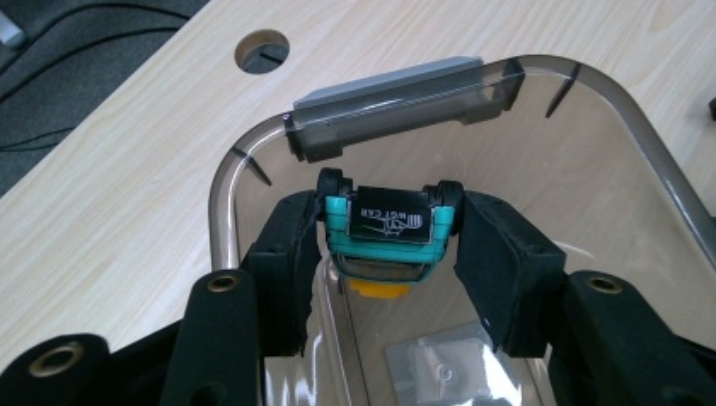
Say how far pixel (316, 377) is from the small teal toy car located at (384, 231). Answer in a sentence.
Pixel (316, 377) and the small teal toy car located at (384, 231) are 17.0 centimetres apart.

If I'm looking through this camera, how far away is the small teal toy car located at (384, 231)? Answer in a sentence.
The depth at the small teal toy car located at (384, 231) is 10.2 centimetres.

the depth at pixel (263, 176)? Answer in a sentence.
From the viewpoint of this photo, pixel (263, 176) is 15.5 centimetres away.

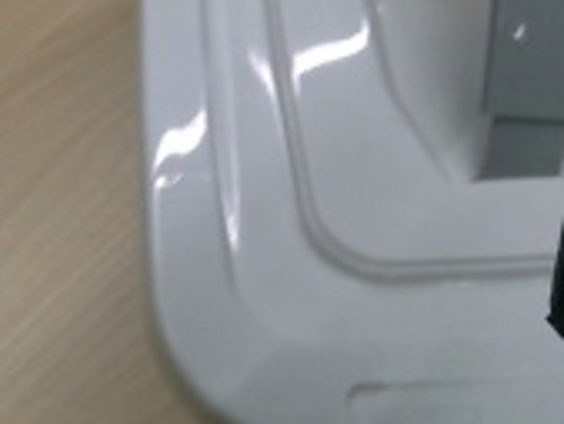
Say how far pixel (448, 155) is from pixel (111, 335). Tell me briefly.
Pixel (448, 155) and pixel (111, 335) are 16.1 centimetres apart.

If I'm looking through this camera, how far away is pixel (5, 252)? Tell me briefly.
The depth at pixel (5, 252) is 29.9 centimetres.

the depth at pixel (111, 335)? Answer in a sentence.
From the viewpoint of this photo, pixel (111, 335) is 28.6 centimetres away.

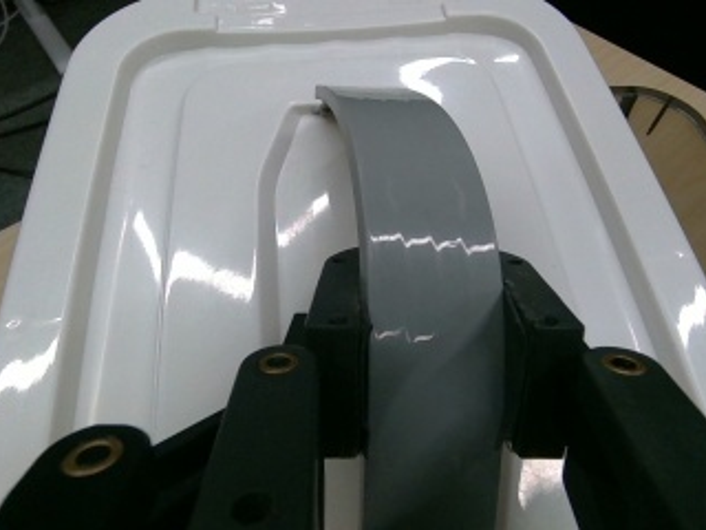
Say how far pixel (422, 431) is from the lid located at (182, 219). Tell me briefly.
Pixel (422, 431) and the lid located at (182, 219) are 8.5 centimetres apart.

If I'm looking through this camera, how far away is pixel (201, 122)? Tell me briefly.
The depth at pixel (201, 122) is 14.7 centimetres.

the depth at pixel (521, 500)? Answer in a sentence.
From the viewpoint of this photo, pixel (521, 500) is 8.8 centimetres away.

